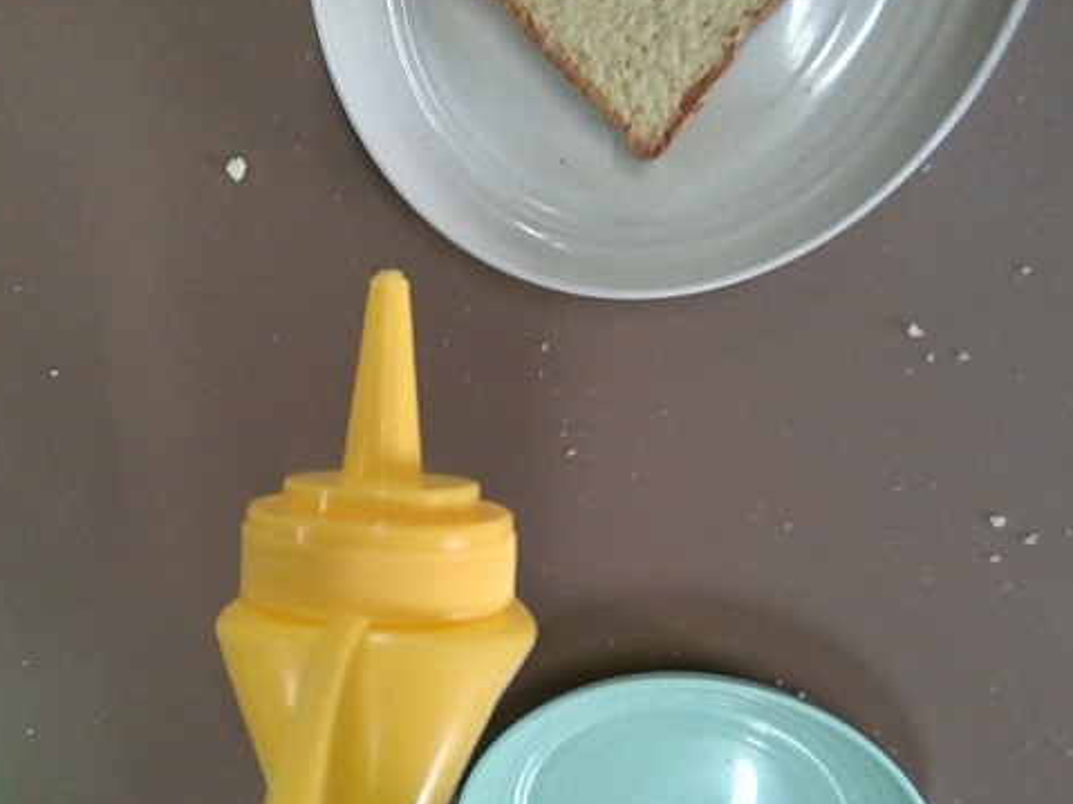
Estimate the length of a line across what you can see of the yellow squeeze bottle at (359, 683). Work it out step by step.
Physical size ≈ 4.2 cm
Opposite edges: (217, 629), (481, 730)
Size in pixels = √((481 - 217)² + (730 - 629)²) = 283 px
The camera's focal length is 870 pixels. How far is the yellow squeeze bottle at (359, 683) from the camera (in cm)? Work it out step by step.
Distance from the camera = focal length · physical size / size in pixels = 870 · 4.2 / 283 = 12.9 cm
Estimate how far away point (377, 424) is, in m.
0.135
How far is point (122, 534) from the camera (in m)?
0.393
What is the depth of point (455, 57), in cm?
27.6
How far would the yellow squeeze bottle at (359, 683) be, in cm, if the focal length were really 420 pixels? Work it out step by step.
Distance from the camera = focal length · physical size / size in pixels = 420 · 4.2 / 283 = 6.2 cm
